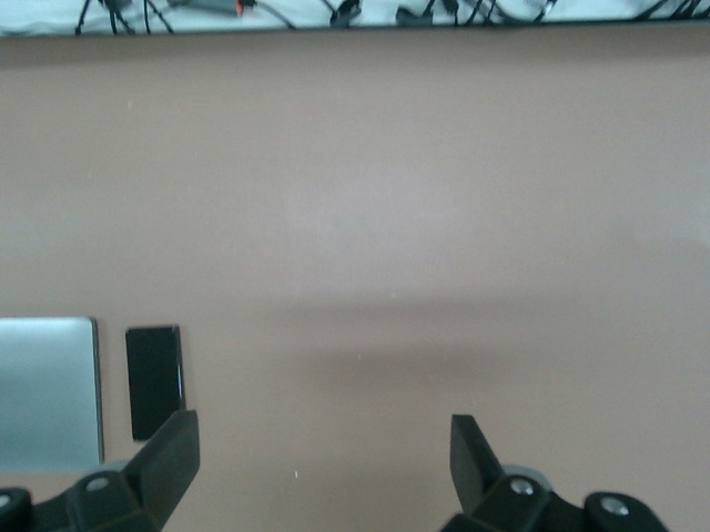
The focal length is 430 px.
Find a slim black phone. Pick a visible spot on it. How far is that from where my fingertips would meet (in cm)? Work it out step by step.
Where the fingertips would meet: at (329, 423), depth ≈ 16.4 cm
Slim black phone: at (153, 351), depth ≈ 57.3 cm
Ahead = object depth - fingertip depth = 57.3 - 16.4 = 40.9 cm
Right of the fingertips ≈ -26.3 cm
Down from the fingertips ≈ 5.3 cm
Total distance = √(ahead² + right² + down²) = √(40.9² + (-26.3)² + 5.3²) = 48.9 cm
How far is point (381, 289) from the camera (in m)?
0.566
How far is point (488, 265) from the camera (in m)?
0.559
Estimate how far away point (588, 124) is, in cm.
54.7
